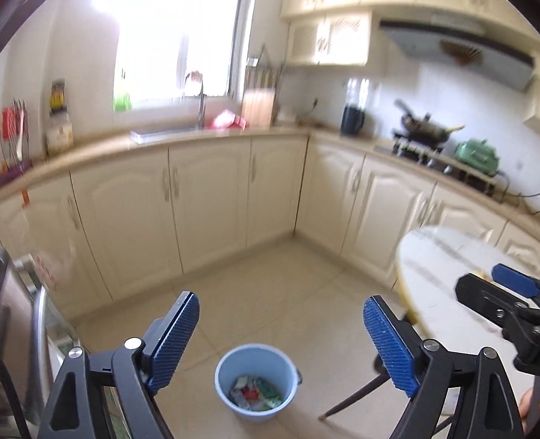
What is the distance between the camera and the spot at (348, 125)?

About 153.5 cm.

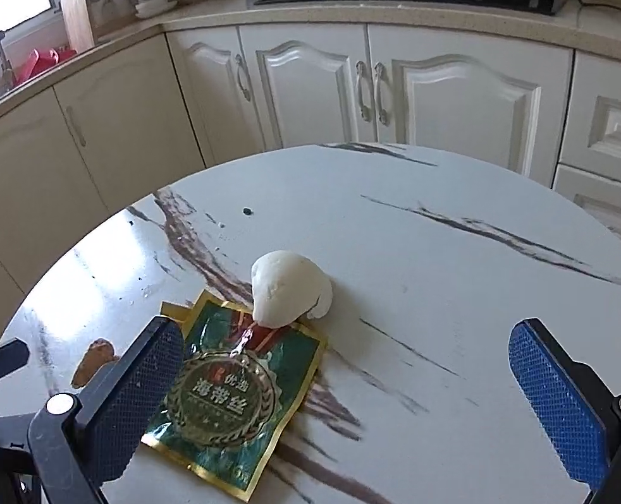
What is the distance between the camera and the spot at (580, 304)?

About 22.6 cm.

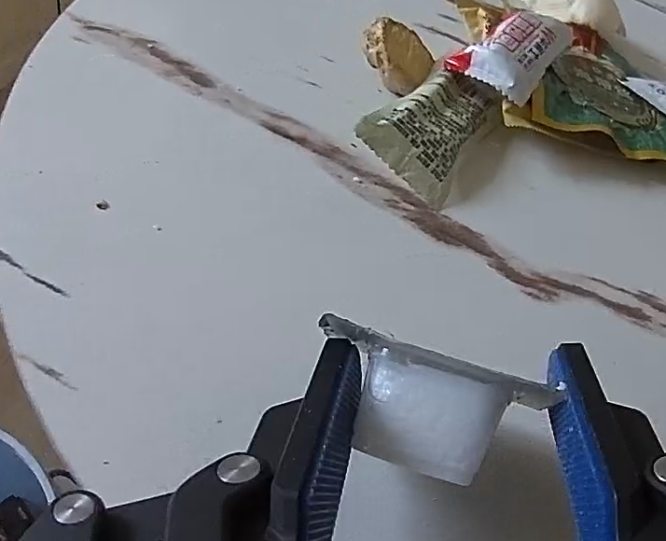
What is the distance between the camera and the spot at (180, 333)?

About 16.8 cm.

